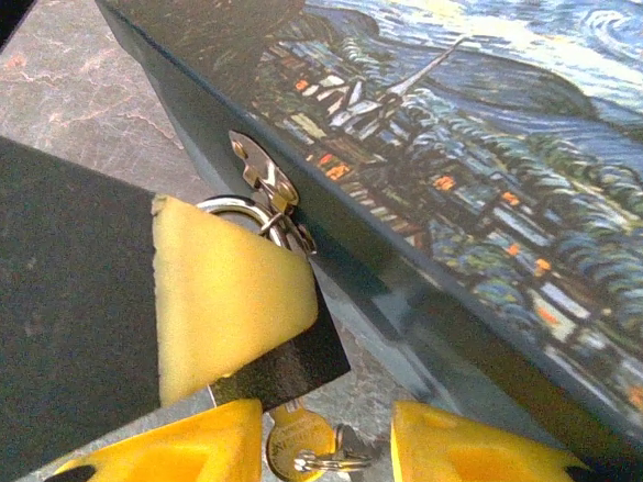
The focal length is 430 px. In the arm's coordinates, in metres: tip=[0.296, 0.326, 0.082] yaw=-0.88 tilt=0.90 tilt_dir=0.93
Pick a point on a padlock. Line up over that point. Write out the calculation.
Padlock: at (290, 371)
Going straight down, the gripper lands at: (346, 424)
Offset right in the image ≈ -0.008 m
Offset up in the image ≈ 0.011 m
Image right, in the arm's axes = (cos(yaw), sin(yaw)) = (cos(-0.88), sin(-0.88)) = (0.637, -0.771)
Image up, in the arm's axes = (-sin(yaw), cos(yaw)) = (0.771, 0.637)
Move = offset right × image right + offset up × image up = -0.008 × (0.637, -0.771) + 0.011 × (0.771, 0.637) = (0.003, 0.013) m
Target = tip + move = (0.296, 0.326) + (0.003, 0.013) = (0.299, 0.339) m
Distance to move = √(0.003² + 0.013²) = 0.013 m
Already lined up (within 0.02 m)? 0.013 < 0.02, so yes
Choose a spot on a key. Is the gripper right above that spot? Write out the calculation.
Key: at (298, 445)
Going straight down, the gripper lands at: (346, 424)
Offset right in the image ≈ -0.011 m
Offset up in the image ≈ -0.005 m
Image right, in the arm's axes = (cos(yaw), sin(yaw)) = (cos(-0.88), sin(-0.88)) = (0.637, -0.771)
Image up, in the arm's axes = (-sin(yaw), cos(yaw)) = (0.771, 0.637)
Move = offset right × image right + offset up × image up = -0.011 × (0.637, -0.771) + (-0.005) × (0.771, 0.637) = (-0.011, 0.005) m
Target = tip + move = (0.296, 0.326) + (-0.011, 0.005) = (0.285, 0.331) m
Distance to move = √((-0.011)² + 0.005²) = 0.012 m
Lined up (within 0.02 m)? 0.012 < 0.02, so yes
